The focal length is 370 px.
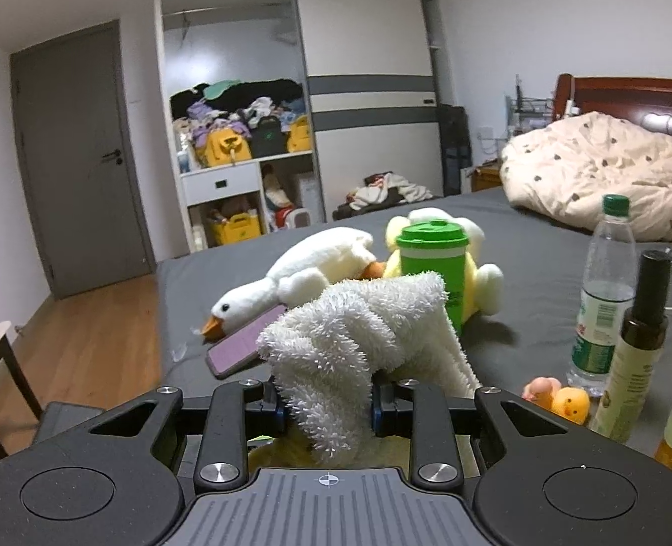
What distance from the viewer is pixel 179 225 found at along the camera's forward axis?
2381 mm

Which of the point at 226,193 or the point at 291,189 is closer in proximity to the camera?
the point at 226,193

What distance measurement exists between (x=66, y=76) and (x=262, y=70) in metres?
1.474

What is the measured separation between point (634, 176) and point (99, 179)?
114.51 inches

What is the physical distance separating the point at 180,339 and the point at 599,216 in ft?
3.298

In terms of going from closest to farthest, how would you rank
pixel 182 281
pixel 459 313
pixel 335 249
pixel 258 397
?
pixel 258 397, pixel 459 313, pixel 335 249, pixel 182 281

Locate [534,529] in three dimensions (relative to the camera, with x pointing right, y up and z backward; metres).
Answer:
(0.029, -0.036, -0.038)

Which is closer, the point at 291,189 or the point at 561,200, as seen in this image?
the point at 561,200

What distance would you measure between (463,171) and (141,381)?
2.368 meters

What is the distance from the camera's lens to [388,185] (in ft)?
7.972

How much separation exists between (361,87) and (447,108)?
0.682m

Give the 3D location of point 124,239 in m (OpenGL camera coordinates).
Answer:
(-1.509, 0.245, -2.353)

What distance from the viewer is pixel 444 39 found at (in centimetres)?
241.3

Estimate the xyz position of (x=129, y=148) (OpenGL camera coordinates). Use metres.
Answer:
(-1.424, 0.869, -2.198)

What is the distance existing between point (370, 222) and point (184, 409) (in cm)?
100.1

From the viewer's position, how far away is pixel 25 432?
3.038 ft

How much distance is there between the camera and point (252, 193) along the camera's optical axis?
237.5 centimetres

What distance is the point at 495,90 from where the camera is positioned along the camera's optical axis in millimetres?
2181

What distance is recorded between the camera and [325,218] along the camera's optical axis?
246.6cm

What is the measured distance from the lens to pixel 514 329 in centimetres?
46.7

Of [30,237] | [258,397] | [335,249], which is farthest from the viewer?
[30,237]

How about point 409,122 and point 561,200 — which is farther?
point 409,122

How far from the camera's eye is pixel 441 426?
0.247ft
